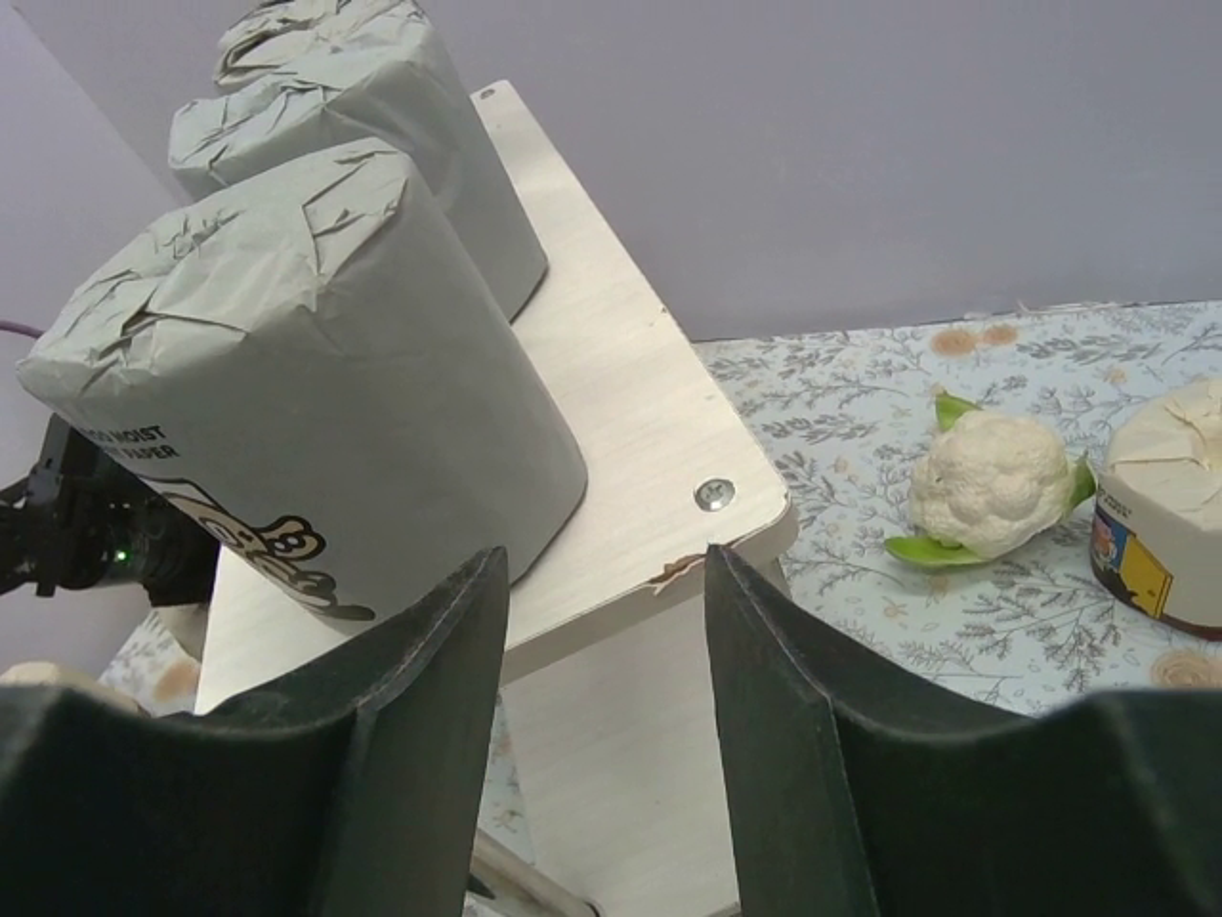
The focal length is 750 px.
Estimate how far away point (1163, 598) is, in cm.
45.8
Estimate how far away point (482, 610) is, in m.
0.120
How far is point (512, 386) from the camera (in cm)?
20.1
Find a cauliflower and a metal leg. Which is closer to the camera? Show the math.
Cauliflower: pixel (995, 482), depth ≈ 50.2 cm
Metal leg: pixel (527, 883), depth ≈ 35.1 cm
Comparison: 35.1 < 50.2
Closer: metal leg
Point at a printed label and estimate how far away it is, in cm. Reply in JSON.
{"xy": [1131, 572], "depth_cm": 47.0}
